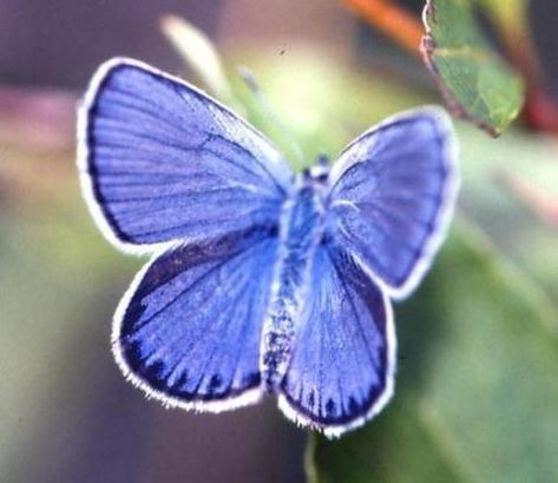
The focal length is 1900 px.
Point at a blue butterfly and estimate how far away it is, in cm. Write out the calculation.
Position in the image: (258, 249)
Endpoints: (81, 143), (393, 327)
Span in pixels = √((393 - 81)² + (327 - 143)²) = 362 px
True span ≈ 2.0 cm
Distance = focal length · true span / span in pixels = 1900 · 2.0 / 362 = 10.5 cm
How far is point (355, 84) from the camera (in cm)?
15.3
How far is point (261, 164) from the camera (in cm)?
10.9
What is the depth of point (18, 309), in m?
0.157
